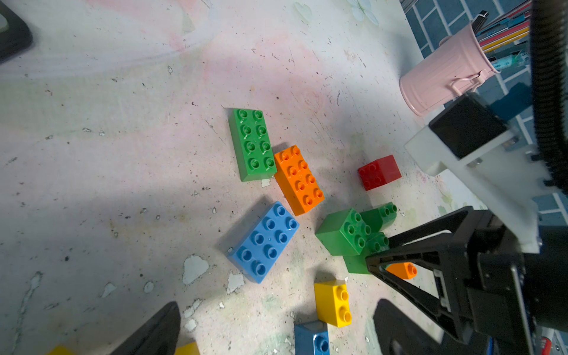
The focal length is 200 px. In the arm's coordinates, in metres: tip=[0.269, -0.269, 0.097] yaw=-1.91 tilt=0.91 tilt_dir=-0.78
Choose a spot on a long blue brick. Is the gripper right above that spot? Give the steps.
Long blue brick: pixel (264, 241)
Where the gripper would land: (229, 286)
Offset right in the picture: about 0.020 m
Offset up in the picture: about 0.033 m
Picture right, in the arm's axes = (cos(yaw), sin(yaw)) = (cos(-1.91), sin(-1.91)) = (-0.333, -0.943)
Picture up, in the arm's axes = (-sin(yaw), cos(yaw)) = (0.943, -0.333)
Move = offset right * picture right + offset up * picture up = 0.020 * (-0.333, -0.943) + 0.033 * (0.943, -0.333) = (0.024, -0.030) m
New position = tip + move = (0.269, -0.269) + (0.024, -0.030) = (0.293, -0.299) m
Length of the move = sqrt(0.024^2 + (-0.030)^2) = 0.038 m
Lined up (within 0.02 m)? 0.038 >= 0.02, so no
